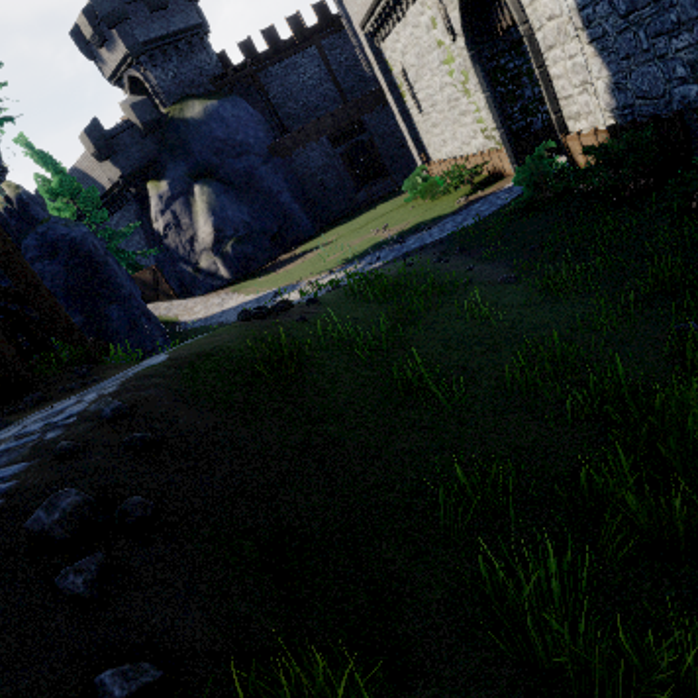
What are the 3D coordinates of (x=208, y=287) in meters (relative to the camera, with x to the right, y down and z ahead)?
(-8.39, -3.60, 42.23)

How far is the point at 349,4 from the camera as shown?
1370 inches

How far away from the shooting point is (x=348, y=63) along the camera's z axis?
1953 inches

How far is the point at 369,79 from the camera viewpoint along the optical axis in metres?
47.2

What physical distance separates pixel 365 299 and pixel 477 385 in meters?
4.95

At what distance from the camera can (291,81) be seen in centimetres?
4946

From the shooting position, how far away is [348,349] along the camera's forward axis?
753 cm

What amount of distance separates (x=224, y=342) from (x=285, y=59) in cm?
4675

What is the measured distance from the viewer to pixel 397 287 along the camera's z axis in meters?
12.7

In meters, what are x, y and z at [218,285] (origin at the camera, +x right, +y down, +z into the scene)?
(-7.75, -3.72, 41.98)

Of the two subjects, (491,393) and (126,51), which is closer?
(491,393)

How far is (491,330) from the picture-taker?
28.3 feet

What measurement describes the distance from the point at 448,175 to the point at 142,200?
25.8 m

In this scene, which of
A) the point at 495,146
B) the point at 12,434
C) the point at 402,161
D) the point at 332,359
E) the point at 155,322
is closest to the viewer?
the point at 12,434

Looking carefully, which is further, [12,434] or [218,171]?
[218,171]

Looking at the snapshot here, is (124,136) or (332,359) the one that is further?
(124,136)

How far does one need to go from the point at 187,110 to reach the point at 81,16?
829 centimetres

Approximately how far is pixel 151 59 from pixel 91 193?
10.2m

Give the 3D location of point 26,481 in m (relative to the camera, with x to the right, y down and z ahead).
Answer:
(-1.87, 0.81, 4.03)

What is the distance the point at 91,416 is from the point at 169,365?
1.17m

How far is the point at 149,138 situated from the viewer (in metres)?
44.5

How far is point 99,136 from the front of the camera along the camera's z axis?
44566mm

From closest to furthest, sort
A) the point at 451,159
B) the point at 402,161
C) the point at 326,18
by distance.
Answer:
the point at 451,159, the point at 402,161, the point at 326,18
